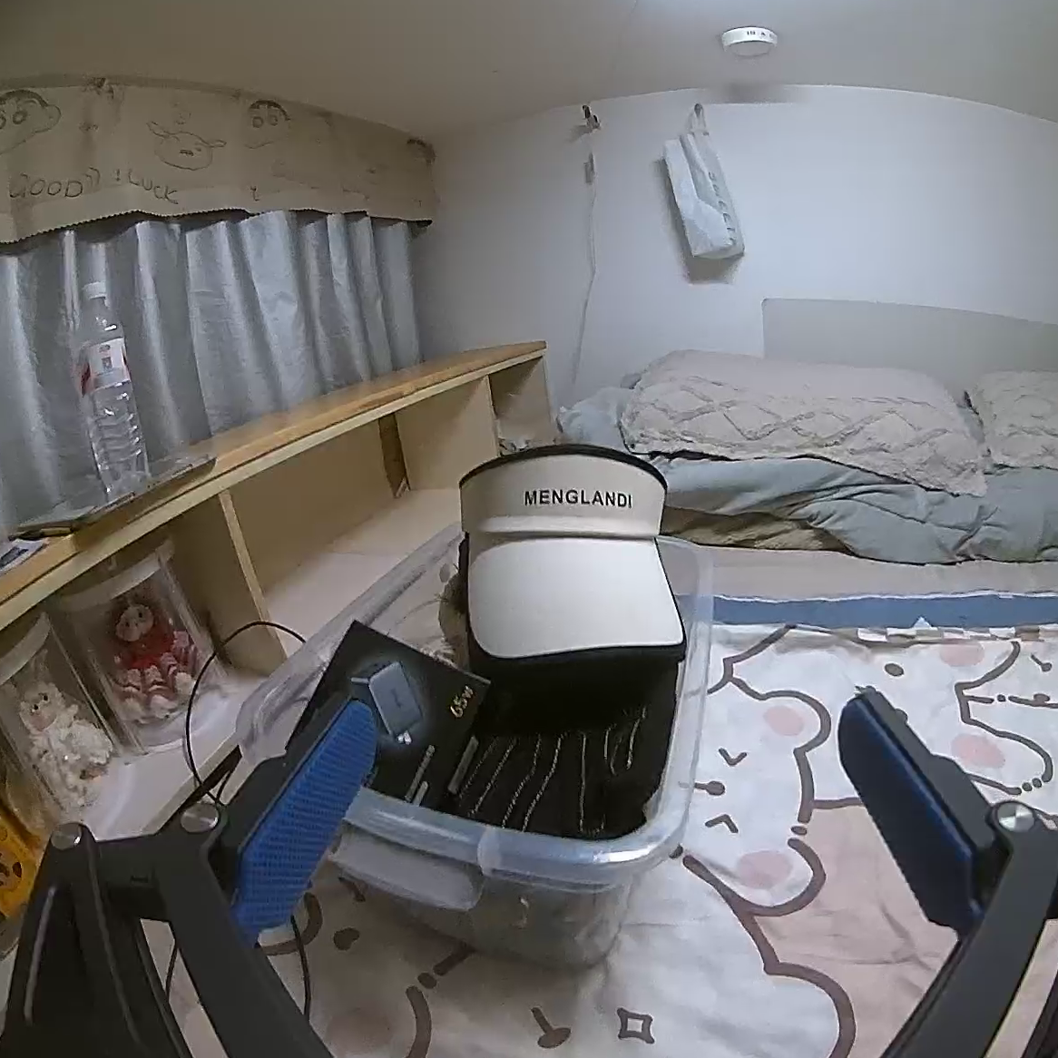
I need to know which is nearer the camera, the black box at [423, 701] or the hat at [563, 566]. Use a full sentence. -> Of the two, the black box at [423, 701] and the hat at [563, 566], the one nearest the camera is the black box.
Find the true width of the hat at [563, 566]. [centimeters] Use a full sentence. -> Edge to edge, the hat at [563, 566] spans 14 cm.
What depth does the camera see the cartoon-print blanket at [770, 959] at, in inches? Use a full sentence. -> Relative to the camera, the cartoon-print blanket at [770, 959] sits at a depth of 11 in.
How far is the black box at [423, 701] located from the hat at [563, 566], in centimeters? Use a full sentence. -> Taking depth into account, the black box at [423, 701] and the hat at [563, 566] are 14 cm apart.
